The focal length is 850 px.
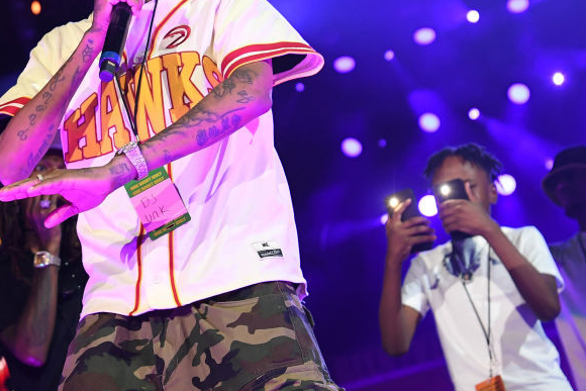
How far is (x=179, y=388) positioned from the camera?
152 centimetres

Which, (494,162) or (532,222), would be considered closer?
(494,162)

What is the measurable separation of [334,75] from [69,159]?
3.54m

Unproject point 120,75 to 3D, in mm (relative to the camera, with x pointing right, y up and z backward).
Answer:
(-371, 259, -1800)

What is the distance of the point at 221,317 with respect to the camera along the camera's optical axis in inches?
60.1

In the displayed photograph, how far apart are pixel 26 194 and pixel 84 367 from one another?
0.35 meters

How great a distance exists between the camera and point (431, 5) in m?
5.11

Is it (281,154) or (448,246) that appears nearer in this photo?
(448,246)

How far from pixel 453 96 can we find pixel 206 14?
358 centimetres

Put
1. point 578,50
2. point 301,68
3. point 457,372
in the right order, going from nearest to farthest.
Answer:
point 301,68, point 457,372, point 578,50

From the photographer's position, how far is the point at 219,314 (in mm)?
1529

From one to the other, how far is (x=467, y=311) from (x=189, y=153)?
7.57ft

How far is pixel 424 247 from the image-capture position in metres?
3.72

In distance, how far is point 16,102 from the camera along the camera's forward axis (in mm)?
1839

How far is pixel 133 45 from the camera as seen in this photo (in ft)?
5.90

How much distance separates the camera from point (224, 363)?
149 centimetres

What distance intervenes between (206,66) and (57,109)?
323mm

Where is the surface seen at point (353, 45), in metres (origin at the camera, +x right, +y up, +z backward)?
(0.37, 0.91, -5.17)

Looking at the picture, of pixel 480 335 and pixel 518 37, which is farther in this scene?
pixel 518 37

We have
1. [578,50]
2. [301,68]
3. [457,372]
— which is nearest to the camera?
[301,68]

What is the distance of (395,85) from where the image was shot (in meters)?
5.17

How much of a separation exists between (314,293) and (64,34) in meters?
3.32

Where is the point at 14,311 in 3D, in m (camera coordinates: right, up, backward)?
(-0.90, -0.38, -2.71)
